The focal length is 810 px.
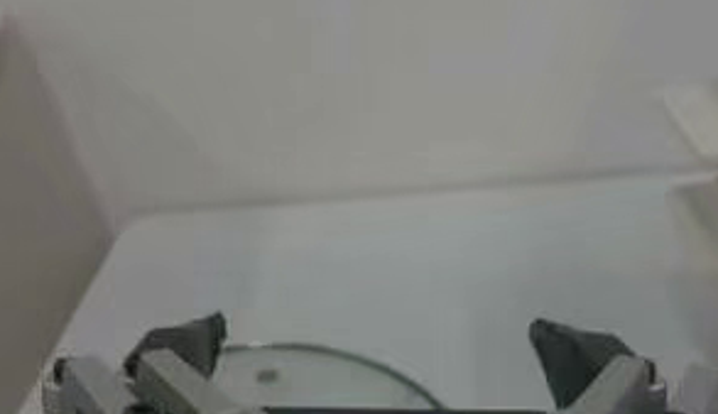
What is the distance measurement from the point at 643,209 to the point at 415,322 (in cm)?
22.5

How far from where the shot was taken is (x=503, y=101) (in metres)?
0.692

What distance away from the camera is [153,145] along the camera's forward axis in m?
0.724

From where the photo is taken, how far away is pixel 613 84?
68.0cm

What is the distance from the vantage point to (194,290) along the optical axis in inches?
24.77

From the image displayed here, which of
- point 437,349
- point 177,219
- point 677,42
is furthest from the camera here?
point 177,219

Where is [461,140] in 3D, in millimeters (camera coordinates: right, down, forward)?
(91, -59, 710)

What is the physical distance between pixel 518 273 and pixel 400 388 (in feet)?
0.489

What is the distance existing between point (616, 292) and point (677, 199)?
0.545 ft

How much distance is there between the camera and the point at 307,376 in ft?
1.718

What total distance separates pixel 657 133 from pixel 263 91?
1.132 ft

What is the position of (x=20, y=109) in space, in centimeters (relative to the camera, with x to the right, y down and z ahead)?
(-30.2, -8.8, 71.0)

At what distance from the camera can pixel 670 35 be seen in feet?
2.157

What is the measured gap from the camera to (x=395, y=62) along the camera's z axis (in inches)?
26.71

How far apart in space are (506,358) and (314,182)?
0.276 m

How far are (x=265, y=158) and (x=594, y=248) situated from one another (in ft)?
0.962

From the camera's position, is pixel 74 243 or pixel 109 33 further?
pixel 74 243

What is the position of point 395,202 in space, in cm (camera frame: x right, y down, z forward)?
(3.2, -0.5, 71.4)

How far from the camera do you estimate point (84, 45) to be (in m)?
0.681

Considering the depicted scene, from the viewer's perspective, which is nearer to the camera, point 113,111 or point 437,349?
point 437,349

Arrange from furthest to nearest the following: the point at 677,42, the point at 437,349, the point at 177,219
the point at 177,219
the point at 677,42
the point at 437,349

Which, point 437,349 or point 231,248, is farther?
point 231,248

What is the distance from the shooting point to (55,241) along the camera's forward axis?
0.775 m
